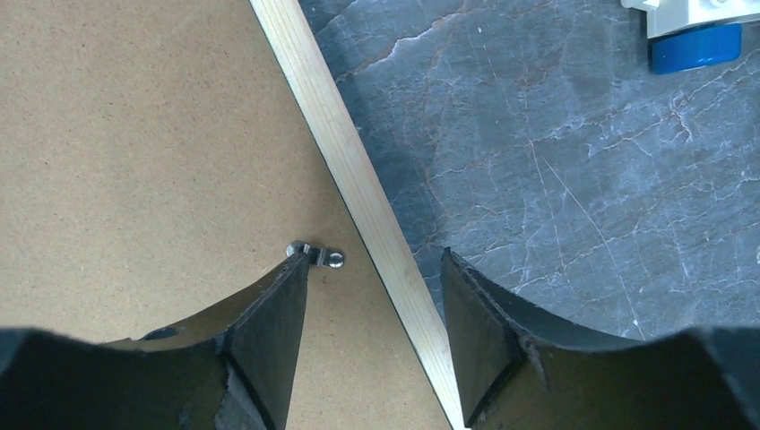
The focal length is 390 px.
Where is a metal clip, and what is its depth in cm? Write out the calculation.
Pixel: (325, 257)
Edges: (287, 248), (343, 261)
Span in the image = sqrt((343 - 287)^2 + (261 - 248)^2) = 57 px
Physical span ≈ 2.4 cm
Depth = focal length * physical span / span in the image = 390 * 2.4 / 57 = 16.4 cm
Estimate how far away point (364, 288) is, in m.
0.17
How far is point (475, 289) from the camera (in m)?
0.10
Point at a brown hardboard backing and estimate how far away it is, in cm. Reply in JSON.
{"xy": [167, 181], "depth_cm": 15.0}
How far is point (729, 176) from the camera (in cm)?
18.1
